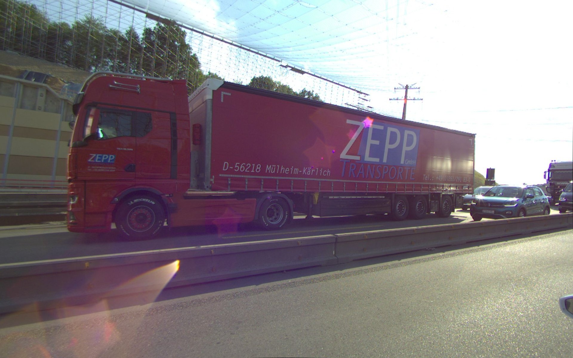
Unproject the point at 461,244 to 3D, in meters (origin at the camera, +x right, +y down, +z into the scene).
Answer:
(4.28, 1.51, 7.28)

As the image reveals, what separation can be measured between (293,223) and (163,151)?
4545 mm

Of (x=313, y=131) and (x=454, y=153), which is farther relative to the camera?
(x=454, y=153)

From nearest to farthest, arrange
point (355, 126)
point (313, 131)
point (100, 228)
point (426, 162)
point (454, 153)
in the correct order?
point (100, 228)
point (313, 131)
point (355, 126)
point (426, 162)
point (454, 153)

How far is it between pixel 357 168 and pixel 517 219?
528cm

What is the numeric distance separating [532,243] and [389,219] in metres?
4.88

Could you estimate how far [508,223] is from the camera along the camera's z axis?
30.2ft

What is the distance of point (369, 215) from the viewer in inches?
514

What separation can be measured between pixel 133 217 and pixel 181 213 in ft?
3.65

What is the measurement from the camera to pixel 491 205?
39.2 ft

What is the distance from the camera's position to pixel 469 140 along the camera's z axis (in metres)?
14.7

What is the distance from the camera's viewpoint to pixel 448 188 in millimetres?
13850

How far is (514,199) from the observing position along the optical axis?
460 inches

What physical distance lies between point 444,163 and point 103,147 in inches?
527

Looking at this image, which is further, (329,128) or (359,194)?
(359,194)

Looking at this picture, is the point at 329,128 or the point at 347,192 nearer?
the point at 329,128

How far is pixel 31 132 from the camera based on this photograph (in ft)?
132

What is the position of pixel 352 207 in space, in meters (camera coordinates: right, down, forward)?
(2.26, 0.91, 10.41)

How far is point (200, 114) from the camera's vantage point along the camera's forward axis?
8078 mm

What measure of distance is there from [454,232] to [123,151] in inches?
329

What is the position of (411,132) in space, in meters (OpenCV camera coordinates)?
(5.14, -1.98, 12.33)

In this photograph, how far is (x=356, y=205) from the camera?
1031 cm

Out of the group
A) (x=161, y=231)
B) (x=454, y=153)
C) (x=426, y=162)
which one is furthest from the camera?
(x=454, y=153)
